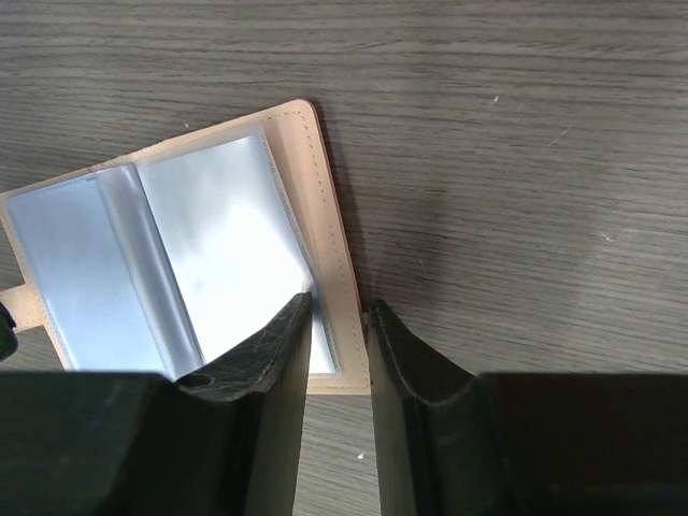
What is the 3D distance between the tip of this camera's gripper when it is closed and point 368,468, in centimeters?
7.3

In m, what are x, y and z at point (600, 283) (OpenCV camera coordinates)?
(0.077, 0.008, 0.126)

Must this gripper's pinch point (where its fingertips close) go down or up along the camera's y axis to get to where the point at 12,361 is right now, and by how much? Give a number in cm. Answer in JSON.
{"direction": "down", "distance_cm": 3.7}

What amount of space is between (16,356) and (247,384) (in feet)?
0.701

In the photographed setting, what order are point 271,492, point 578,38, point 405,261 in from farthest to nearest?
point 405,261 > point 578,38 > point 271,492

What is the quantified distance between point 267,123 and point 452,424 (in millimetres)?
117

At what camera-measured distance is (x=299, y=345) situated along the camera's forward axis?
0.361ft

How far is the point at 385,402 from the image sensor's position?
0.088 metres

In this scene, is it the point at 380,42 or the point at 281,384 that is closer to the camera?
the point at 281,384

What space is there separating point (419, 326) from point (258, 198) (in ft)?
0.233

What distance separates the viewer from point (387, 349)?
9.5 centimetres

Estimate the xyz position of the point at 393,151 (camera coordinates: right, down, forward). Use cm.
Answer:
(1.5, -3.4, 13.4)

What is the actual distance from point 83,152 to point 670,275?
0.212 meters

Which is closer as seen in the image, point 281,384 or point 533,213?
point 281,384

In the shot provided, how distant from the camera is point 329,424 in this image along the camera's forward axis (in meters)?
0.171

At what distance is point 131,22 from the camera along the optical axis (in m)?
0.148

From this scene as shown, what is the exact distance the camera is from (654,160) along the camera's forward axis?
4.48 inches

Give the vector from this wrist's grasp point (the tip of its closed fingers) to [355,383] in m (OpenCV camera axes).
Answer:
(0.006, 0.029, 0.007)

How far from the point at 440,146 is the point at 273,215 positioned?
59 mm

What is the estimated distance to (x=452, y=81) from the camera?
0.404 ft

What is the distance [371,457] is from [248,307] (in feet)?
0.258

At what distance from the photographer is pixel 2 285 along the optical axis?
206 millimetres

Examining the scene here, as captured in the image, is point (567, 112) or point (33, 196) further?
point (33, 196)

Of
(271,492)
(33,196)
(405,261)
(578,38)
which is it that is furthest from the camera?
(33,196)

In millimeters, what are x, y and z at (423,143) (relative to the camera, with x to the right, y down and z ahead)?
(24, -35, 130)

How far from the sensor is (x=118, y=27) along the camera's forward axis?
5.91 inches

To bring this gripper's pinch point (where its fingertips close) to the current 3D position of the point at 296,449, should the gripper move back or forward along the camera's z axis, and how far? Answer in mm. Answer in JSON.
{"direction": "back", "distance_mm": 38}
